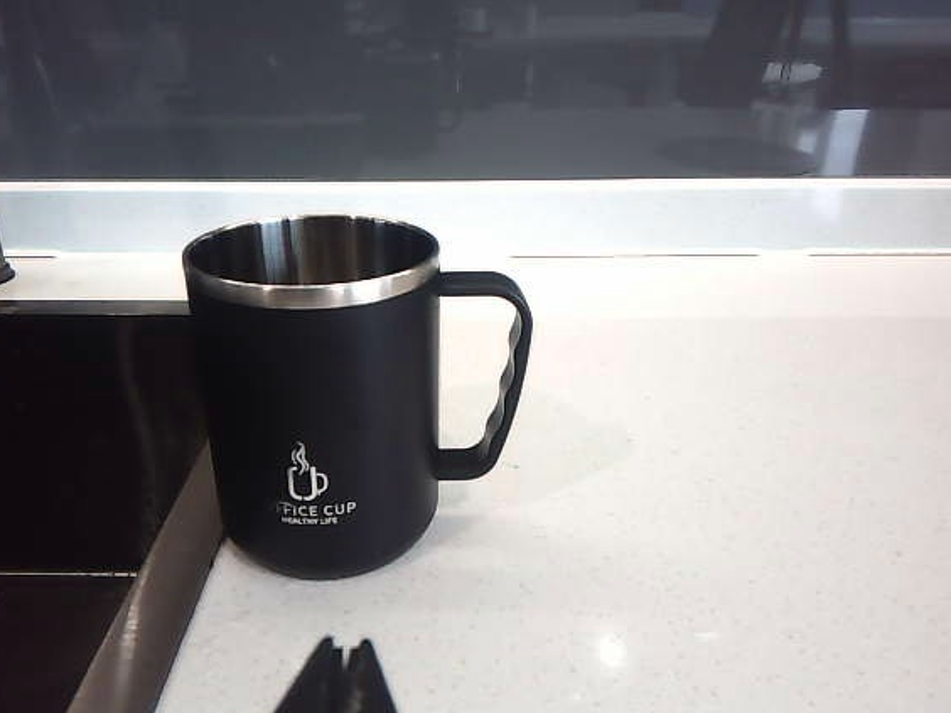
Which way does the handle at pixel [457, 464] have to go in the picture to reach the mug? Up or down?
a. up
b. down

a.

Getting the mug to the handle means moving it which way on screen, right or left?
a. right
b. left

a.

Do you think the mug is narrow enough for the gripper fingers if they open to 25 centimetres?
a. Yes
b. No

a.

